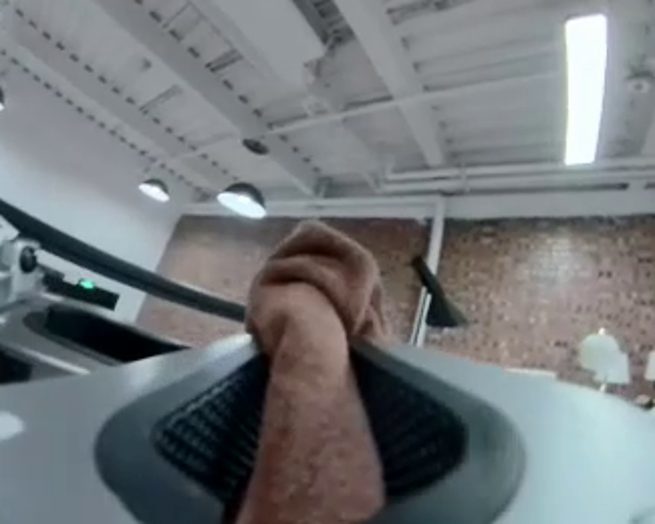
Is the spot at x=414, y=160 in excess of 2 m from the lens? (yes/no)
Yes.
Quick sanity check: the spot at x=434, y=204 more than 2 m out from the camera? (yes/no)
Yes.
What's nearer the camera in this picture, the spot at x=33, y=190 or the spot at x=194, y=200? Answer in a sentence.
I'd say the spot at x=33, y=190.
Quick one: depth of the spot at x=351, y=178? Tell me briefly.
Estimated at 4.1 m.
